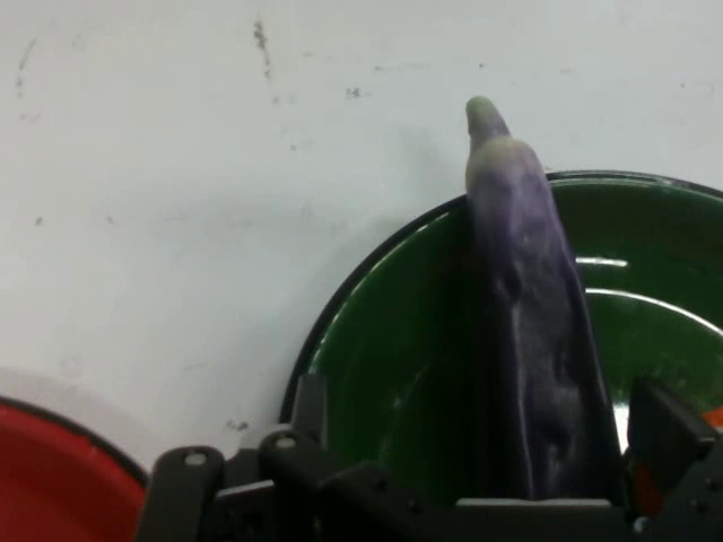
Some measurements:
how far away is the red plate near 55,474 from the eggplant near 531,339
I need it in millimeters. Answer in JSON.

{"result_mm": 152}

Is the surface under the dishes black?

No, it's white.

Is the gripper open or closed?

It looks open.

Give the depth of the eggplant near 531,339 relative to the camera. I need it in millimeters. Answer in JSON.

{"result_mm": 205}

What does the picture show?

A dark gripper is over a green dish with a purple eggplant in it, on a scuffed white surface with part of a red dish at the lower left.

